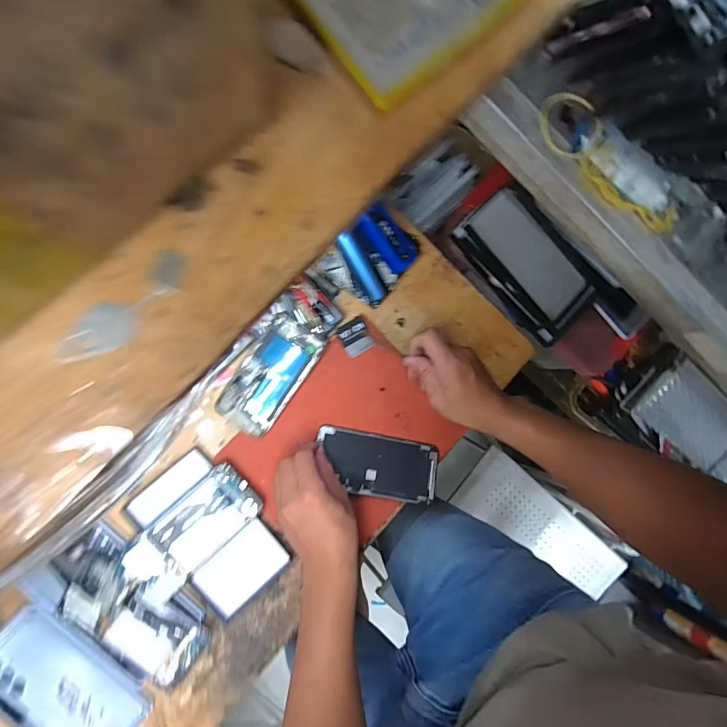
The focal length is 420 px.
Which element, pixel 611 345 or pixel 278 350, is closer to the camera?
pixel 278 350

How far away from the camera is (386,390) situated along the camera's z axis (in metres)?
0.529

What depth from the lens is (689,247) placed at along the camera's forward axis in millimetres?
370

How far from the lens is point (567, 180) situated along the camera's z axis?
0.338 meters

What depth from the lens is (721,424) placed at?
0.678m

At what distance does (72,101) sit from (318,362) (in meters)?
0.437

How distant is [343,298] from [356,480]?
222 mm

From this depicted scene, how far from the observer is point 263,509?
0.490 meters

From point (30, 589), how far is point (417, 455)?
451mm

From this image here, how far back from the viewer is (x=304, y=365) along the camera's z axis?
498 mm

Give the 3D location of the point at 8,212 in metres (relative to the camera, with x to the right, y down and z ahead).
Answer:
(-0.066, -0.028, 0.076)

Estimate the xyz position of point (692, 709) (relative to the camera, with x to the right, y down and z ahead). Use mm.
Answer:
(174, 183, 229)

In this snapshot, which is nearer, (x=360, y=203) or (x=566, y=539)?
(x=360, y=203)

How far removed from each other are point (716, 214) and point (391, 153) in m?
0.350

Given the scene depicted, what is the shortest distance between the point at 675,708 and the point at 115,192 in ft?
1.158

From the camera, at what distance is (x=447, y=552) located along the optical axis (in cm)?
56.5

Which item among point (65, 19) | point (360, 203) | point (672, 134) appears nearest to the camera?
point (65, 19)

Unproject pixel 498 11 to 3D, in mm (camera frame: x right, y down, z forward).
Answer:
(43, -114, 139)

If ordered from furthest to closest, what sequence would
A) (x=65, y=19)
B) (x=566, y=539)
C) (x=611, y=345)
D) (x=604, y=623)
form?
1. (x=566, y=539)
2. (x=611, y=345)
3. (x=604, y=623)
4. (x=65, y=19)

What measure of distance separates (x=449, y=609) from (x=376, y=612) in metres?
0.448

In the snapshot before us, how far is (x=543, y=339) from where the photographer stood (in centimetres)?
58.2

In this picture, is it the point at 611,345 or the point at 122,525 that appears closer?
the point at 122,525

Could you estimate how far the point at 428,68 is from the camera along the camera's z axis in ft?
0.446
